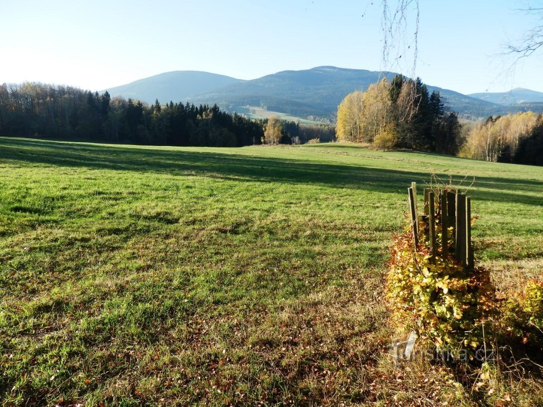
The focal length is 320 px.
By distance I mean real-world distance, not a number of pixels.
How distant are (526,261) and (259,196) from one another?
1132cm

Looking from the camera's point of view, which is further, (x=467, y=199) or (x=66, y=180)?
(x=66, y=180)

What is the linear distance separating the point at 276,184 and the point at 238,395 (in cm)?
1696

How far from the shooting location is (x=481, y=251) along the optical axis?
10.6 metres

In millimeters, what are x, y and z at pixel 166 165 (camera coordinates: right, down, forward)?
(-7975, -2863, 24297)

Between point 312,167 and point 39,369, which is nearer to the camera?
point 39,369

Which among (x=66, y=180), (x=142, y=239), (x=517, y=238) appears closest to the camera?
(x=142, y=239)

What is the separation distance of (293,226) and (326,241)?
1.75 m

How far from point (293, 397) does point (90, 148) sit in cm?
3517

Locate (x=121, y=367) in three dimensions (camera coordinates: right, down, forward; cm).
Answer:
(-214, 234, 457)

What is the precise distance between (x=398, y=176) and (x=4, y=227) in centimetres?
2769

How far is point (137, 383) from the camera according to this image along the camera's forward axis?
430 centimetres

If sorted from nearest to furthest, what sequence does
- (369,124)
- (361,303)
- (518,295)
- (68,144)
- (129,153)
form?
(518,295)
(361,303)
(129,153)
(68,144)
(369,124)

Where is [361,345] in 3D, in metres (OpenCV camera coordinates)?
(1.50, 2.37, 5.34)

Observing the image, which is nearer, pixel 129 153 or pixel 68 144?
pixel 129 153

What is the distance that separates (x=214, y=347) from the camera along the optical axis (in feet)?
16.8

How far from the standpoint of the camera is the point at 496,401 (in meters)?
3.78

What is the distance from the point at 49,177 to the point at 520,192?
30.7m

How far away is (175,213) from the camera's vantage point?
12.4 meters

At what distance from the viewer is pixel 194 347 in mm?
5129

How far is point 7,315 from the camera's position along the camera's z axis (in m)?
5.52

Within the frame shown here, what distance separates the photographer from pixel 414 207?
436cm

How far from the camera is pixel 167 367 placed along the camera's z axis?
4.61m
